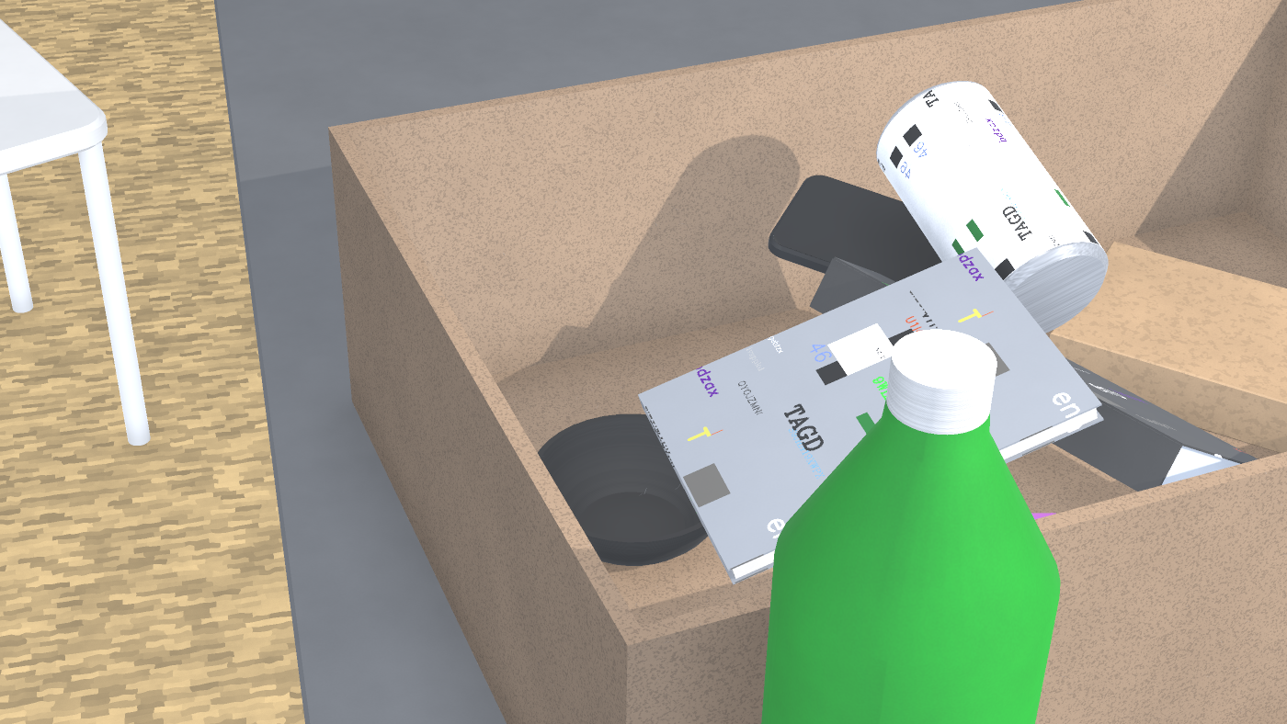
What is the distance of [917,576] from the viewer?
1.787 ft

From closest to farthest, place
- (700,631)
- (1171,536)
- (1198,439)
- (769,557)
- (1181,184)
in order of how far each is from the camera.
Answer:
(700,631) < (1171,536) < (769,557) < (1198,439) < (1181,184)

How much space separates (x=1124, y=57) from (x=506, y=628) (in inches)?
21.46

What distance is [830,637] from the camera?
556mm

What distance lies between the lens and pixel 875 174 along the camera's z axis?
1088 mm

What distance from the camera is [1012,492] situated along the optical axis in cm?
55.8

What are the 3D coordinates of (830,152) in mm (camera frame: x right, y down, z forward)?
(106, -119, 1066)

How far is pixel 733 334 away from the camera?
1.10m

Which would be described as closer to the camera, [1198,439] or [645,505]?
[1198,439]

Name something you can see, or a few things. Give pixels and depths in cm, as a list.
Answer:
- bowl [623, 490]: 97.0 cm

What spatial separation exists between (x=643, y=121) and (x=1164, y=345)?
31.2 centimetres

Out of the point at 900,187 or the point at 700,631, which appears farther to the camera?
the point at 900,187

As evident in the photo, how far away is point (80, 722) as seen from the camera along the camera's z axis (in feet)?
6.63

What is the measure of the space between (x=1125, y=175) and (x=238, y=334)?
5.577ft

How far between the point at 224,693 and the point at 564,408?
115.7cm

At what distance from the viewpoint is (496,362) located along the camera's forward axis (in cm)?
105.6

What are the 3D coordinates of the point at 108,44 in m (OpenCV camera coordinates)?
(-0.956, -0.568, 3.375)

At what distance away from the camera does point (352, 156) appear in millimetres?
919
